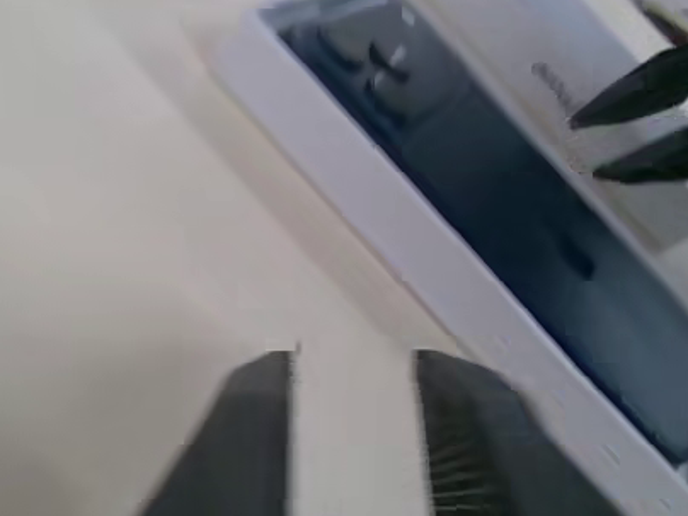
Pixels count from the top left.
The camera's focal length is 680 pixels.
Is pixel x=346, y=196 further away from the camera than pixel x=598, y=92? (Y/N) N.
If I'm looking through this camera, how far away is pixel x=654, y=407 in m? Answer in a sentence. Measured from the camera, pixel x=654, y=407 is 0.194 m away.
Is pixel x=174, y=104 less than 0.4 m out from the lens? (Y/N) Y.
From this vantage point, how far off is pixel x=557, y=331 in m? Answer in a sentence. From the lens, pixel x=557, y=331 is about 0.183 m away.
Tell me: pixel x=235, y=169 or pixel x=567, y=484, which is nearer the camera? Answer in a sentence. In this photo, of pixel x=235, y=169 and pixel x=567, y=484, the one closer to the camera is pixel x=567, y=484.
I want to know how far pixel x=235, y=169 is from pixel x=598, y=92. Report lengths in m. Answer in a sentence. The Euclidean distance from pixel x=235, y=169 to pixel x=598, y=92 measures 0.191 m.
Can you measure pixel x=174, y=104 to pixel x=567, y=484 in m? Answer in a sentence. A straight line from pixel x=174, y=104 to pixel x=567, y=484 would be 0.136 m long.
